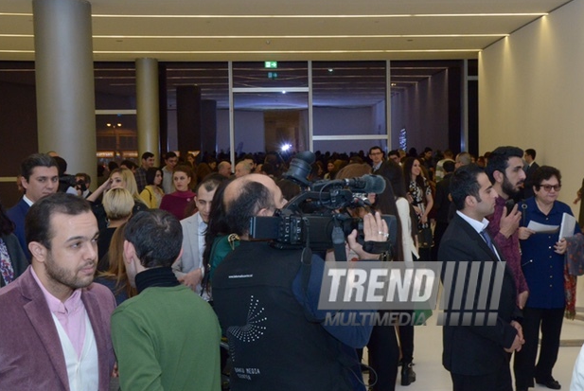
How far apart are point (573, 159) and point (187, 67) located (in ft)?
32.6

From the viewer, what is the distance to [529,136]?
12.9 metres

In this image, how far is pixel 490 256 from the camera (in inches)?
150

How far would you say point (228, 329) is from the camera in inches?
104

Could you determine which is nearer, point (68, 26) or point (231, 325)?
point (231, 325)

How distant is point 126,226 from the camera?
2.68 meters

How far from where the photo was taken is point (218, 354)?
2565 mm

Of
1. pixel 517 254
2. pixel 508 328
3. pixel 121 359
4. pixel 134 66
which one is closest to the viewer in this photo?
pixel 121 359

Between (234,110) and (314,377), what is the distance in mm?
15987

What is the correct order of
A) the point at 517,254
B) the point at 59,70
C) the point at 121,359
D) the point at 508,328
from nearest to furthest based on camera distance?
1. the point at 121,359
2. the point at 508,328
3. the point at 517,254
4. the point at 59,70

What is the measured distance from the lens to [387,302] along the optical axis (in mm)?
4073

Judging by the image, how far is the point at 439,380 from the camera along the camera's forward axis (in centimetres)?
572

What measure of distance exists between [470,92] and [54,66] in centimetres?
1094

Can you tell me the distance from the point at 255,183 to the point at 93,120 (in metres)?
8.32

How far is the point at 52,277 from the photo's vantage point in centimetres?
231

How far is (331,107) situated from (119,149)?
17.4ft

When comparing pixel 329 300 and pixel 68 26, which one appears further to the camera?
pixel 68 26

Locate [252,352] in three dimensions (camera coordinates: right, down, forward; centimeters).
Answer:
(-14, 55, 258)

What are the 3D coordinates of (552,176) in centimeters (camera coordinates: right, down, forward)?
(177, -13, 504)

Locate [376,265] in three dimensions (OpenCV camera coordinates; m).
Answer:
(0.30, 0.25, 2.63)

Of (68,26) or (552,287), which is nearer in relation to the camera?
(552,287)

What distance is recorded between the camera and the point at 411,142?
738 inches

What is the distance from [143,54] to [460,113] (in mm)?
7627
